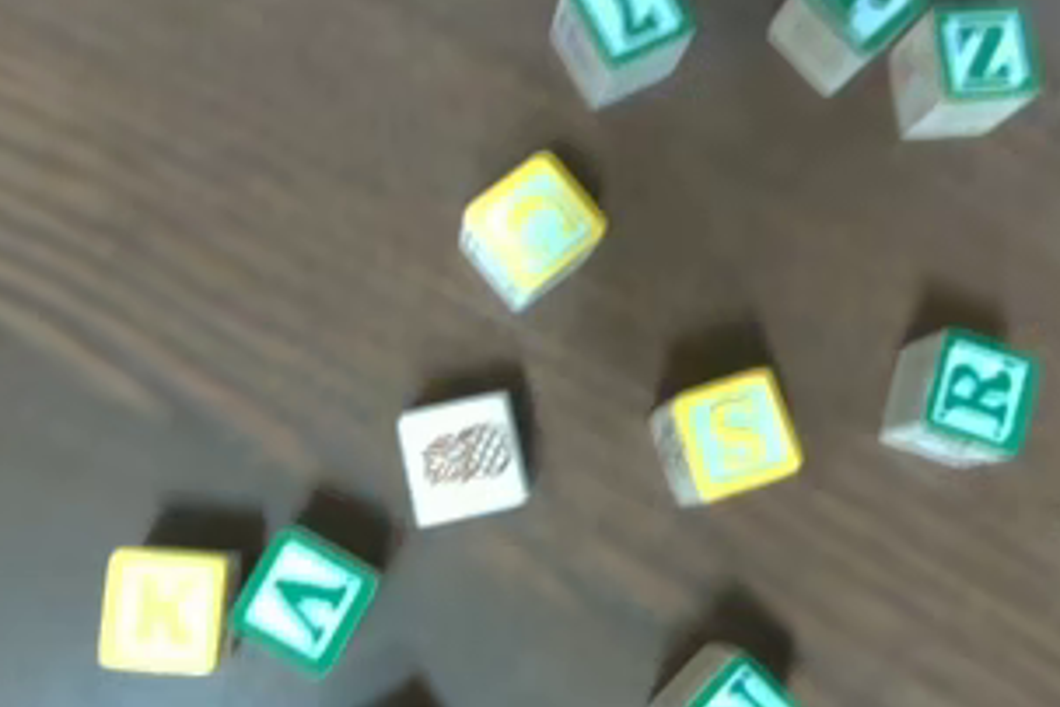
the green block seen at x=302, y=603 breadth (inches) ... 1
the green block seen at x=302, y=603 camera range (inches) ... 12
